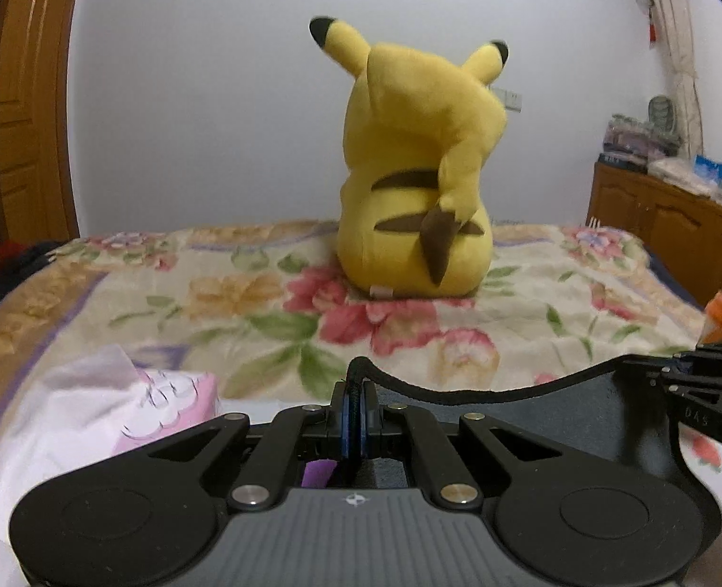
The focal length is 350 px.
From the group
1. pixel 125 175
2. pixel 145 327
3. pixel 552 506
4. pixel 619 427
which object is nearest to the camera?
pixel 552 506

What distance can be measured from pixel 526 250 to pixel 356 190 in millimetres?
401

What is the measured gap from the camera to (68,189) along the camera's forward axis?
113.7 centimetres

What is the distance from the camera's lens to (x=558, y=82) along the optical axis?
49.65 inches

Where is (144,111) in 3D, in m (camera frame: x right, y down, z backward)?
(-0.895, -0.771, -1.127)

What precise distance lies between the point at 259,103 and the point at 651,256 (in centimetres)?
143.5

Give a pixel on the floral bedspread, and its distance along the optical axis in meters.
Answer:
[520, 312], 0.462 meters

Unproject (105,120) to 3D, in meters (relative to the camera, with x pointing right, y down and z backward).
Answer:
(-1.107, -0.769, -1.098)

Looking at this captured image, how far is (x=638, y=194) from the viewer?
1.188 meters

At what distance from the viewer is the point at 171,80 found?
3.581ft

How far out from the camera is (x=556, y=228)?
0.808m

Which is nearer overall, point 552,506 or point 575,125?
point 552,506

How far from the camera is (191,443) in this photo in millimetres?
76

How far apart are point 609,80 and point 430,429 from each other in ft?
6.791

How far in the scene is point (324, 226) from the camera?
690 mm

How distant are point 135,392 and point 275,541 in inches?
7.03

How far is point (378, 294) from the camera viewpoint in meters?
0.474

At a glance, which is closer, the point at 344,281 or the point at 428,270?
the point at 428,270
